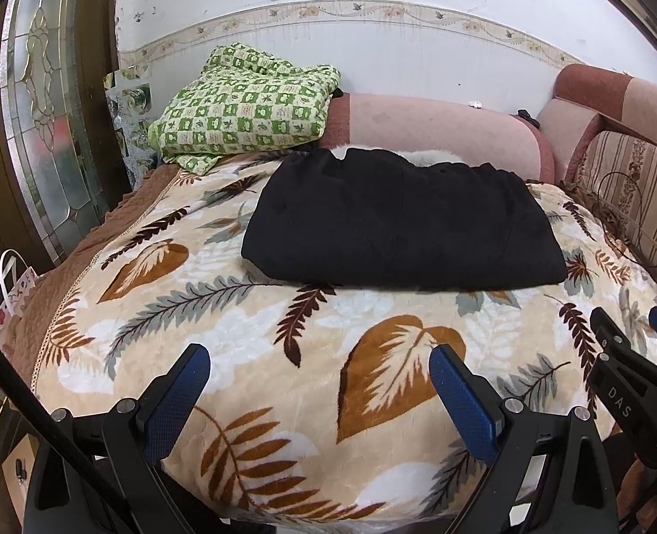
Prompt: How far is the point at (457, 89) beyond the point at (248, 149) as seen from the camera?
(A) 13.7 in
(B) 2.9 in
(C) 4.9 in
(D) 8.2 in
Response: C

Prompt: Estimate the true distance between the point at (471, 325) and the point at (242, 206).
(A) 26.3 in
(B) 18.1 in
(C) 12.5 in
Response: B

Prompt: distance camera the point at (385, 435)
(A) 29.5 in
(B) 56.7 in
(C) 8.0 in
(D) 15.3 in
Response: C

